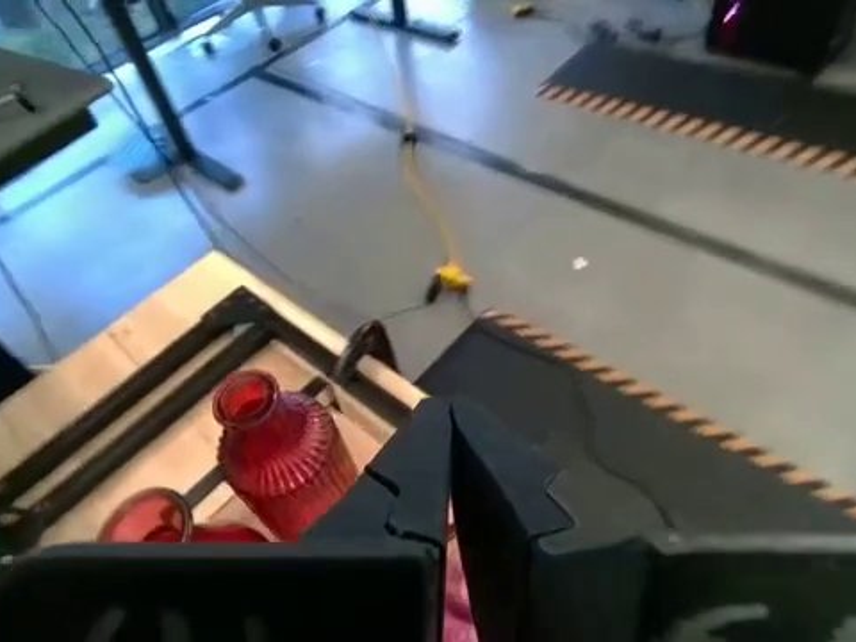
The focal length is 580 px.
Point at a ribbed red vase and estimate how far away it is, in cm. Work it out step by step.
Location: (282, 452)
Opposite edges: (232, 487), (318, 404)
Apparent size = √((318 − 232)² + (487 − 404)²) = 120 px
True size ≈ 5.5 cm
Depth = focal length × true size / apparent size = 580 × 5.5 / 120 = 26.6 cm
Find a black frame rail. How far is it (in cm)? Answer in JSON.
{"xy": [243, 312], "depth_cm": 64.0}
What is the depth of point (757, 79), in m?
2.232
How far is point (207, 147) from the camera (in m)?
2.565
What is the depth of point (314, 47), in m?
3.038
